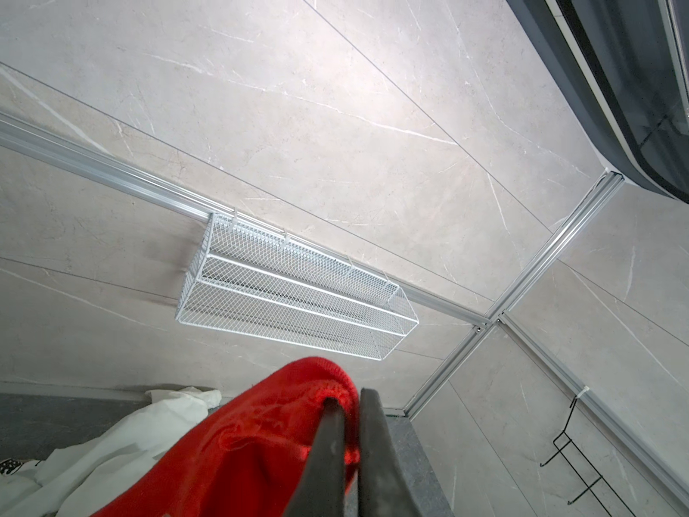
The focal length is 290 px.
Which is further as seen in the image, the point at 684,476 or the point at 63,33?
the point at 684,476

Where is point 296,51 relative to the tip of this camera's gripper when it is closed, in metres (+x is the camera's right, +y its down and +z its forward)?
(-0.070, -0.324, 0.307)

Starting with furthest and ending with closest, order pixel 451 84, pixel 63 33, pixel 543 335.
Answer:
pixel 543 335 > pixel 451 84 > pixel 63 33

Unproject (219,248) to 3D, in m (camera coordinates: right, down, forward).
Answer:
(-0.210, -0.017, 0.497)

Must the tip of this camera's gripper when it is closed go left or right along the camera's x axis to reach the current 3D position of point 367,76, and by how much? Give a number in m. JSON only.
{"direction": "right", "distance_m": 0.034}

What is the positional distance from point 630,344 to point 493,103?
24.25 inches

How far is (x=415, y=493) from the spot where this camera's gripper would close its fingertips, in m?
0.920

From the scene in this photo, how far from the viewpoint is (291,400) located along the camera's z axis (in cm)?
10.3

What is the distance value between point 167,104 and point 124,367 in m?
0.485

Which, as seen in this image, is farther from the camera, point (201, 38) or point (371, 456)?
point (201, 38)

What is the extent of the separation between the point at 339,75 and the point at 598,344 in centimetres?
83.8

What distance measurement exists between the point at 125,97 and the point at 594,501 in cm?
112.4

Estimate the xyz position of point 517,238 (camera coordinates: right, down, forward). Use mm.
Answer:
(483, -54, 785)

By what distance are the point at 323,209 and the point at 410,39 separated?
295mm

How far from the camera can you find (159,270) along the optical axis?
0.516 m

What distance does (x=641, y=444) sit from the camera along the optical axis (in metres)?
0.598

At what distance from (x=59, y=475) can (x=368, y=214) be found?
0.578 m

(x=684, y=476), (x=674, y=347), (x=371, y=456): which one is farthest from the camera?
(x=674, y=347)

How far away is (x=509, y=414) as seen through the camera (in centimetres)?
82.6

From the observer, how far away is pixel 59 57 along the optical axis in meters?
0.342

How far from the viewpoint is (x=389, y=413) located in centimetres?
100.7

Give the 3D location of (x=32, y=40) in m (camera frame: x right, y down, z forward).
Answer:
(-0.352, -0.231, 0.329)

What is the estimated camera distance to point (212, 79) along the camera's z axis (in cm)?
39.3

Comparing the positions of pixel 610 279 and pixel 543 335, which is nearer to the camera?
pixel 610 279

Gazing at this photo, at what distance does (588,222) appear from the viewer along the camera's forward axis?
0.794 meters

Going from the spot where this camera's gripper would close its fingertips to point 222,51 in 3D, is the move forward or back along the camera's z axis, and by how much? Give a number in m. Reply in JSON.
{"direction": "forward", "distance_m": 0.285}

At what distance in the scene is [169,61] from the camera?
1.218 ft
